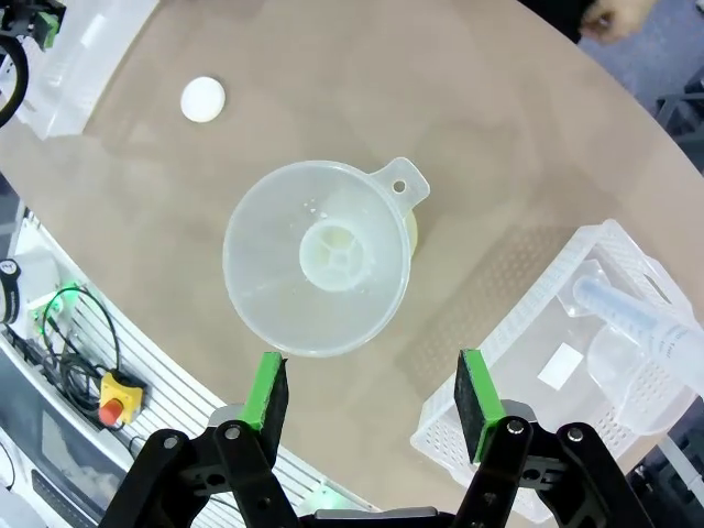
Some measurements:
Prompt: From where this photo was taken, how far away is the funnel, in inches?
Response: Looks like 9.9 inches.

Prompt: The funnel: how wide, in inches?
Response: Just about 3.8 inches.

